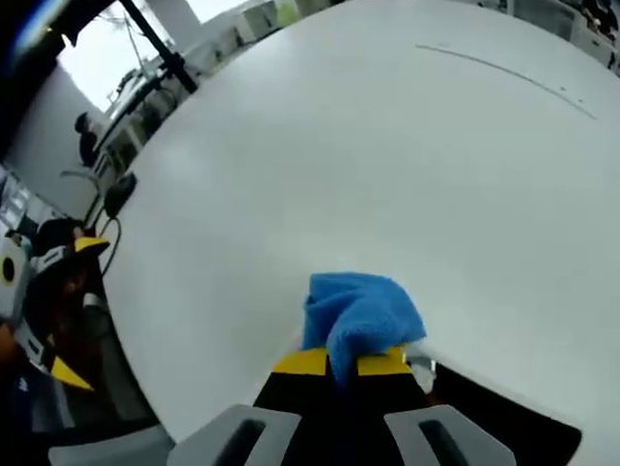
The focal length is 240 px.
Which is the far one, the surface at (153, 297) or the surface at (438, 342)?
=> The surface at (153, 297)
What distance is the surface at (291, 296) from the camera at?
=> 15.6 centimeters
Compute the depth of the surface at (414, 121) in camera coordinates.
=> 18.8 centimeters
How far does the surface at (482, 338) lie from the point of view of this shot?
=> 10.2 centimeters
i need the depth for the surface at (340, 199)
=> 17.6 centimeters
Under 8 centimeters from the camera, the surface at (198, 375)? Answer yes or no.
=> No
